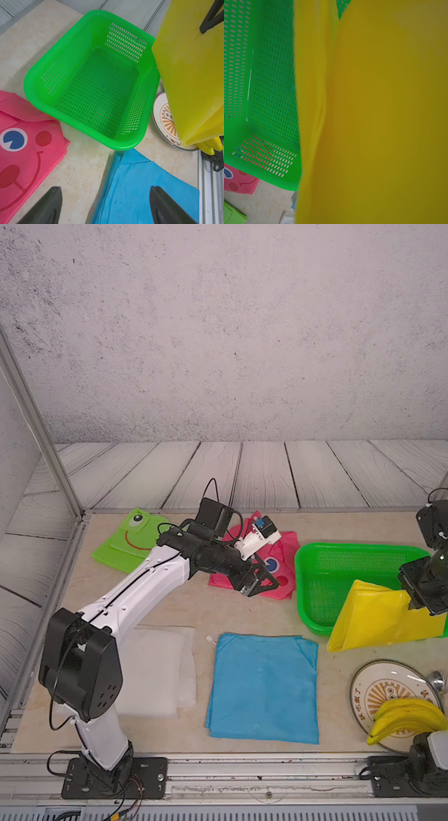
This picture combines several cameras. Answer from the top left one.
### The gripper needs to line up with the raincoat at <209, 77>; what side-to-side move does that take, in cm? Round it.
right: 16

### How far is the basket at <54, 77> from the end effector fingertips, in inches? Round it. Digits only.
11

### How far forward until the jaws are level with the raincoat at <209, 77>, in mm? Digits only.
124

